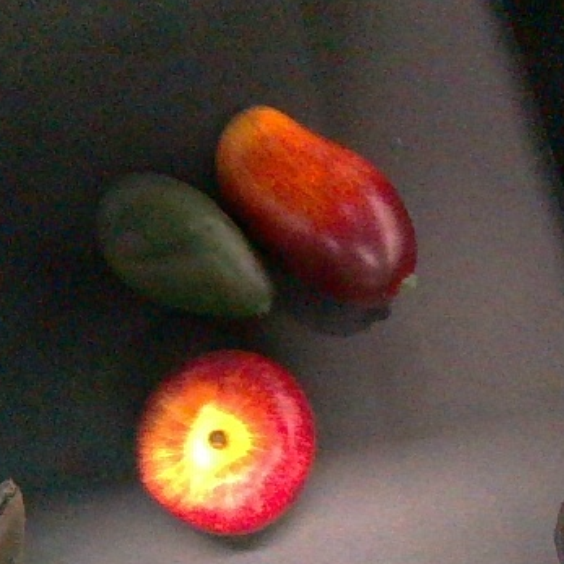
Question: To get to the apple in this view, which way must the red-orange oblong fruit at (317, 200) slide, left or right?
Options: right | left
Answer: left

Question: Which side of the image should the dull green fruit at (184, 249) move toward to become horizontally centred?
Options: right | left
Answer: right

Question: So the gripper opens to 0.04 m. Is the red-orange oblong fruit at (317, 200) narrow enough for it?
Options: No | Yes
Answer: No

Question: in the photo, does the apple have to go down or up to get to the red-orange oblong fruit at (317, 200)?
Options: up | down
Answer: up

